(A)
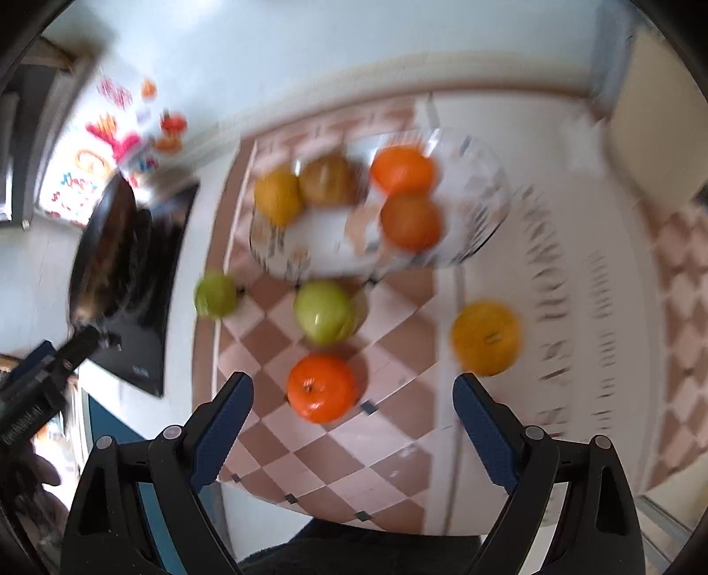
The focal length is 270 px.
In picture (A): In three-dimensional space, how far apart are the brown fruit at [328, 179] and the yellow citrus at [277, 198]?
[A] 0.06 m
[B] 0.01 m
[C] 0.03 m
A
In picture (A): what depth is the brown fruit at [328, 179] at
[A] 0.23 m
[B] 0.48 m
A
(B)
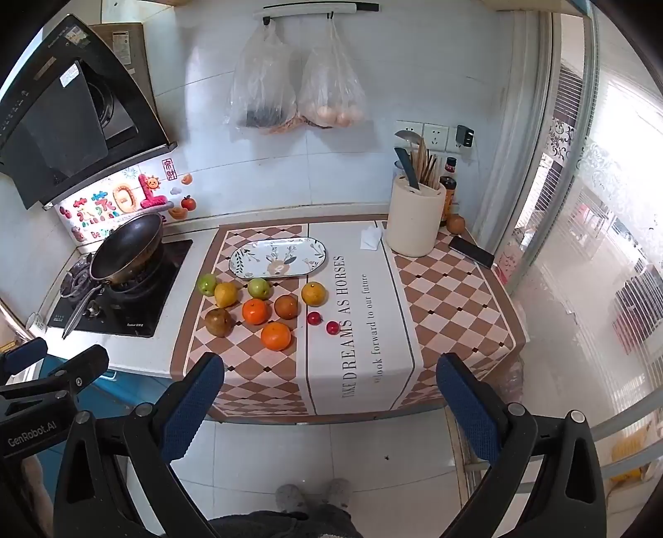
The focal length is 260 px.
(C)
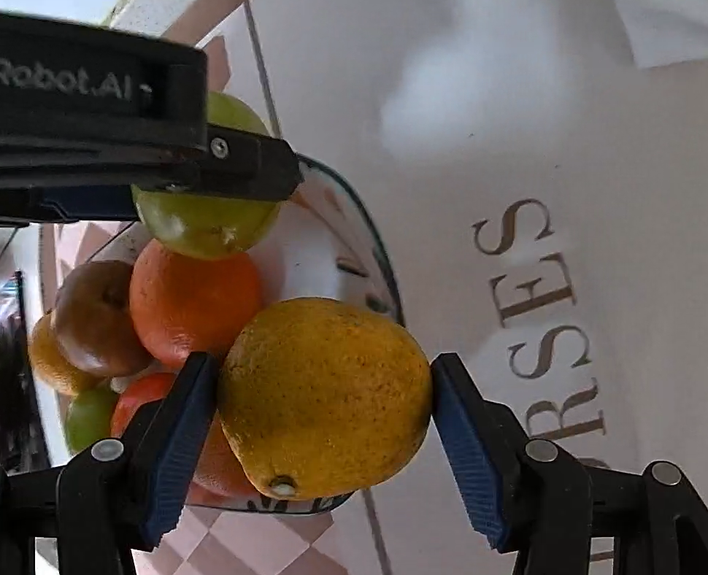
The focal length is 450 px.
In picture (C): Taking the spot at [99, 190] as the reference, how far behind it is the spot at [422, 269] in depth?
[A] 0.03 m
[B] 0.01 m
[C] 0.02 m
A
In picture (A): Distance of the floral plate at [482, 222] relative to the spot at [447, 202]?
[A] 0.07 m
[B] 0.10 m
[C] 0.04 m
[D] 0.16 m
C
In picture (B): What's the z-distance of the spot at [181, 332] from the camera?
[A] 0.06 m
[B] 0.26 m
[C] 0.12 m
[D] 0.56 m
D
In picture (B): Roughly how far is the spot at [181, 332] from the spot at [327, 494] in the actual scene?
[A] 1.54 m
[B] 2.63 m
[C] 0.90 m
C
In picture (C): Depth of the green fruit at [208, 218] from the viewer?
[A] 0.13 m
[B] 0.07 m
A
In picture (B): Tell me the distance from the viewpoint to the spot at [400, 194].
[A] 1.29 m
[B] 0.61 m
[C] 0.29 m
B
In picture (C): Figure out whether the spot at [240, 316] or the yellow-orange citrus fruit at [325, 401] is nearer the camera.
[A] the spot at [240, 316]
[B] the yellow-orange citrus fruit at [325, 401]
B
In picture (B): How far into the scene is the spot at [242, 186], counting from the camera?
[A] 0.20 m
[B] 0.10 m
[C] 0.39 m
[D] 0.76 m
D
